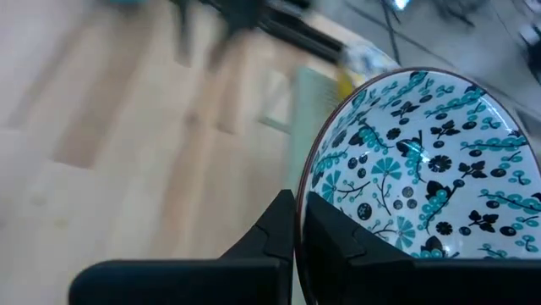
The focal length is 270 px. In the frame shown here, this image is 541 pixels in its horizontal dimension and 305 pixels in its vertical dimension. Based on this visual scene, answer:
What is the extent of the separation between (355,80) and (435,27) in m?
4.21

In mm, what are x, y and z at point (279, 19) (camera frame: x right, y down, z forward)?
(21, -316, 637)

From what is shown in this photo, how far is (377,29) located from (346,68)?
9.887ft

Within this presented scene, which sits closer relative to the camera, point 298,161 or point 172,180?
point 298,161

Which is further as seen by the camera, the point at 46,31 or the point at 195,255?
the point at 46,31

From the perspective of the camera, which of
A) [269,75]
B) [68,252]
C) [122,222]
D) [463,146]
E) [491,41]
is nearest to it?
[463,146]

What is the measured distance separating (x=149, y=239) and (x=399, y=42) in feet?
11.12

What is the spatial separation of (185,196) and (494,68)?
5054mm

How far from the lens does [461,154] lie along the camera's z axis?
0.455 ft

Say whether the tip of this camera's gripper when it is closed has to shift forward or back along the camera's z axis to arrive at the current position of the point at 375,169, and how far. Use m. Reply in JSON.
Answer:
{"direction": "forward", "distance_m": 0.036}

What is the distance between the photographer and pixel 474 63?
366.2cm

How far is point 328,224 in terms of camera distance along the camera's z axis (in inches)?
2.99

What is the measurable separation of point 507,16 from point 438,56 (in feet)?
7.82

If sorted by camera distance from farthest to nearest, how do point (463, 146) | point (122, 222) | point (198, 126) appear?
1. point (198, 126)
2. point (122, 222)
3. point (463, 146)

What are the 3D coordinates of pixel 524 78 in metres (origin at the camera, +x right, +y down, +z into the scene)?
(3.837, -1.155, 4.101)

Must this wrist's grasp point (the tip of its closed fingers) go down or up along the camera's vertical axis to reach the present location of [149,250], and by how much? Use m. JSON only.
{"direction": "down", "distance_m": 0.094}

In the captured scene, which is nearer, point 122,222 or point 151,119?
point 122,222

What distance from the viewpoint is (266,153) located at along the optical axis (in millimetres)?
465

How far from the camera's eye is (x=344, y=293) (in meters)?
0.06

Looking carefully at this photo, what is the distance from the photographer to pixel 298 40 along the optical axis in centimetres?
64.2

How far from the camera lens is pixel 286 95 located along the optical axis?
0.55 meters

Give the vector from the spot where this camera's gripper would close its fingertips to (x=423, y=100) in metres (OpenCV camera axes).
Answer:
(0.064, -0.045, 0.023)

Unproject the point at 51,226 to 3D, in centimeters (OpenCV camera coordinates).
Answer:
(-23.5, 7.7, 29.1)

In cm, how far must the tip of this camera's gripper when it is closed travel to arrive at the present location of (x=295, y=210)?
2.1

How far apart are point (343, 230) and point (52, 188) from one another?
356 mm

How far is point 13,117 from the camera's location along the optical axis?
1.055 feet

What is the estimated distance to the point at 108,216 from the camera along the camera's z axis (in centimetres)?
31.9
